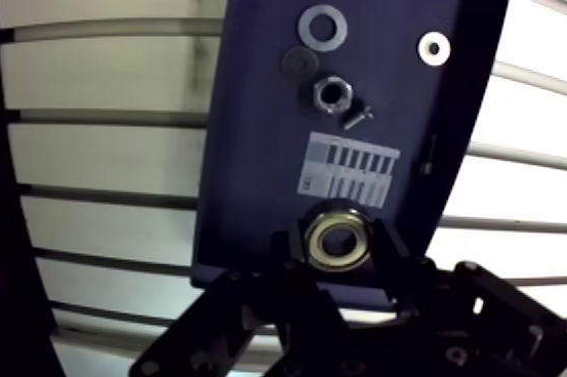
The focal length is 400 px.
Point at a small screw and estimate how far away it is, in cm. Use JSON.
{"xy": [355, 118], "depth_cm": 19.0}
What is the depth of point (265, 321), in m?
0.132
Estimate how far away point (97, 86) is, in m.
0.194
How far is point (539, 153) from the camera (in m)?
0.215
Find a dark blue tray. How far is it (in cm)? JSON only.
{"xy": [257, 154], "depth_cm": 20.6}
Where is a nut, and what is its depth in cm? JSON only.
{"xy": [334, 95], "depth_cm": 18.5}
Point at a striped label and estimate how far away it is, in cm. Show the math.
Position in the image: (349, 168)
Edge pixels: (303, 162), (391, 180)
Span in pixels = sqrt((391 - 303)**2 + (180 - 162)**2) = 90 px
Real span ~ 5.0 cm
Distance from the camera = focal length * real span / span in pixels = 400 * 5.0 / 90 = 22.2 cm
